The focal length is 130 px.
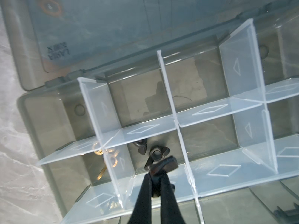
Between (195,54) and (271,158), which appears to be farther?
(195,54)

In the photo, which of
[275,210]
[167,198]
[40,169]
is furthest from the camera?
[40,169]

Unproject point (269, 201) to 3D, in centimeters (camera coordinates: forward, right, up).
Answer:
(14.5, 14.5, -10.1)

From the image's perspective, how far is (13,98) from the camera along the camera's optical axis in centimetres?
18.8

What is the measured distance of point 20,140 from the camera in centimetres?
19.8

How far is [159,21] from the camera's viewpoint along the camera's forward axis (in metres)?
0.15

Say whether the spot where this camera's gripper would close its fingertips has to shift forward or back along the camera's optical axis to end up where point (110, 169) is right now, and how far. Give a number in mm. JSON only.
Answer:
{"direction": "forward", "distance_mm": 27}

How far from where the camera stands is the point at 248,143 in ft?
0.45

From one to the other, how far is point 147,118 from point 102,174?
0.302 ft

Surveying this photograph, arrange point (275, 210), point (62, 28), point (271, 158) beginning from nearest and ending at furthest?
point (271, 158) → point (275, 210) → point (62, 28)

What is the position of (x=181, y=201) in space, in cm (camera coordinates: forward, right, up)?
(11.7, 3.0, -7.7)

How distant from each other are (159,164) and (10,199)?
0.900 feet

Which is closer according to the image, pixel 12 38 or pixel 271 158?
pixel 271 158

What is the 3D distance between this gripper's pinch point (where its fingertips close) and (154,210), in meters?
0.07

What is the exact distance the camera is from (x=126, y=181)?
148 mm

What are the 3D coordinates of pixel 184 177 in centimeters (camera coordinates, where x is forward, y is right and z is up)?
(14.4, 4.1, -7.0)

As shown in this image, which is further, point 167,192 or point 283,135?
point 283,135

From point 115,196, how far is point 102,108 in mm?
98

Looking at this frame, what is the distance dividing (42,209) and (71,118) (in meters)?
0.15

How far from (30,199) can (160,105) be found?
0.25 m

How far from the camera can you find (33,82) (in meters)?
0.18

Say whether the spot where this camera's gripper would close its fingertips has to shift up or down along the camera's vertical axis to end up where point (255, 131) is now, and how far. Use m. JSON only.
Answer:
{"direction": "up", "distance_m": 0.031}

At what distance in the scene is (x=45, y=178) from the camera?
0.20 meters

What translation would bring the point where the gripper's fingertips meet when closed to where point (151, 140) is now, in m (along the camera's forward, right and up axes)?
(0.078, -0.004, 0.013)

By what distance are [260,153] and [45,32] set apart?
0.28 metres

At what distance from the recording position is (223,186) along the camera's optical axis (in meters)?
0.11

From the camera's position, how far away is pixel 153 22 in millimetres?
151
